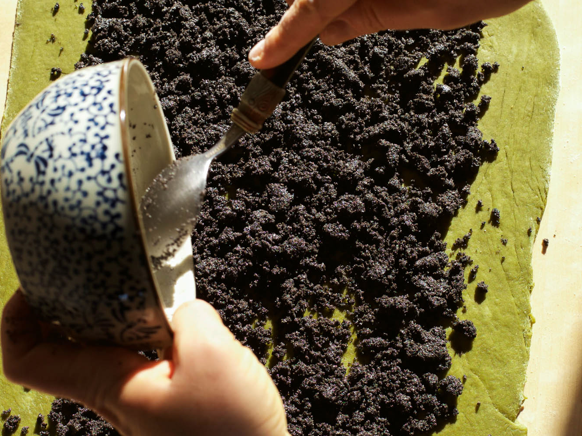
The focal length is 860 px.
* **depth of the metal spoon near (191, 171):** 37 cm
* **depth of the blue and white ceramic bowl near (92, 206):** 28 cm
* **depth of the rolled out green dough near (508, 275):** 46 cm
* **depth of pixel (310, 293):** 45 cm
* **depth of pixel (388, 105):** 46 cm
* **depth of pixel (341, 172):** 45 cm
